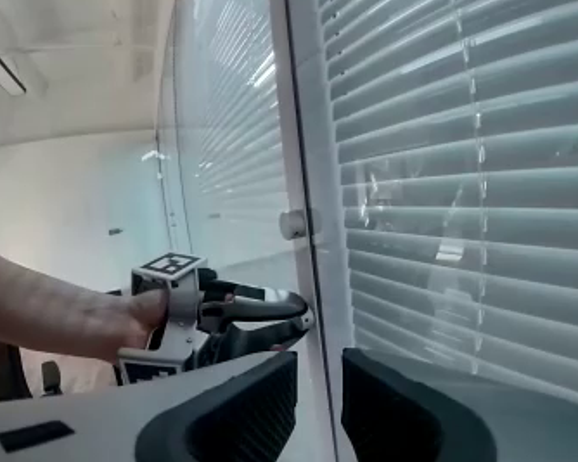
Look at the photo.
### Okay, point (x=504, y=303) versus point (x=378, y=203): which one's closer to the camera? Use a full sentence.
Measured from the camera, the closer of point (x=504, y=303) and point (x=378, y=203) is point (x=504, y=303).

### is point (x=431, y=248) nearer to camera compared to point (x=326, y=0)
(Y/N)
Y

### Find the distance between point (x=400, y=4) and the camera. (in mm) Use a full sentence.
From where the picture was taken, point (x=400, y=4) is about 158 mm away.

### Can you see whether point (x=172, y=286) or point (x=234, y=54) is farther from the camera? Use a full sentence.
Measured from the camera, the farther of point (x=172, y=286) and point (x=234, y=54) is point (x=234, y=54).

